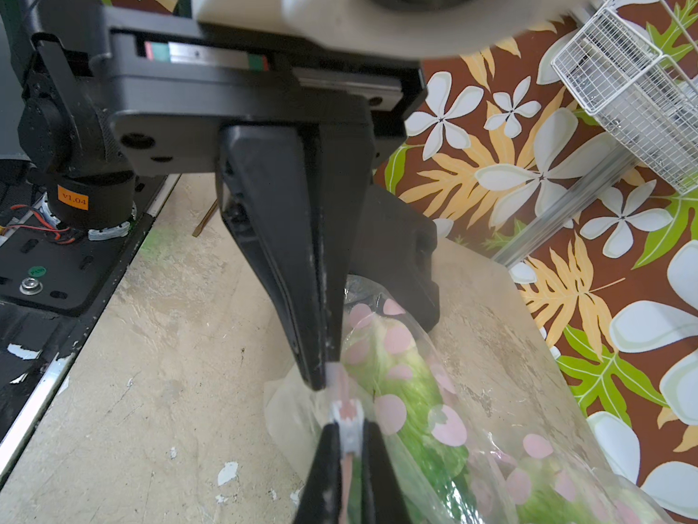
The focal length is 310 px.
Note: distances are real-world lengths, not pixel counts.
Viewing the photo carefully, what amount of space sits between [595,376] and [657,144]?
1.243ft

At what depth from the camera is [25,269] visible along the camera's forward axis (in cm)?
24.7

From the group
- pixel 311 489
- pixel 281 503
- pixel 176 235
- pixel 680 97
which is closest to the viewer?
pixel 311 489

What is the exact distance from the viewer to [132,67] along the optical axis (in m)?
0.07

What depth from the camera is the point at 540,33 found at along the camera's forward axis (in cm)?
49.1

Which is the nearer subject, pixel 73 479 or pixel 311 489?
pixel 311 489

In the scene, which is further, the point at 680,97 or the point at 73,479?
the point at 680,97

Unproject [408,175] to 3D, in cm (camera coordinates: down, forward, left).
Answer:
(-16.5, 65.2, -12.3)

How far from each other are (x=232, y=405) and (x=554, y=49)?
2.157ft

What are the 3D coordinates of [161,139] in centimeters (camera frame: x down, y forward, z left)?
(-3.0, 8.4, 5.0)

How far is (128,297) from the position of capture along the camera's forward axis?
0.935ft

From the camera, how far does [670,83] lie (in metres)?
0.52

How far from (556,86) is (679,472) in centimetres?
58.6

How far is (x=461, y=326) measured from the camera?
0.52m

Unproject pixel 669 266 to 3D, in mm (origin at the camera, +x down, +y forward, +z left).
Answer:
(8, 535, -544)

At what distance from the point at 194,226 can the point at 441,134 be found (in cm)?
46.0

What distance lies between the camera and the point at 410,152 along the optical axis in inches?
24.20

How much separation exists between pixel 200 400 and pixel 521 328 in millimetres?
587

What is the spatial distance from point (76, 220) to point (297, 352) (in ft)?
0.92

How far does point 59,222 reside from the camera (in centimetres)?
27.3

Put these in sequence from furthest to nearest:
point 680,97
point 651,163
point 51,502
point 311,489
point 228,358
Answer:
point 680,97 → point 651,163 → point 228,358 → point 51,502 → point 311,489

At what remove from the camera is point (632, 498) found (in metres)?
0.34

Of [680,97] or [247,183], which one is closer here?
[247,183]
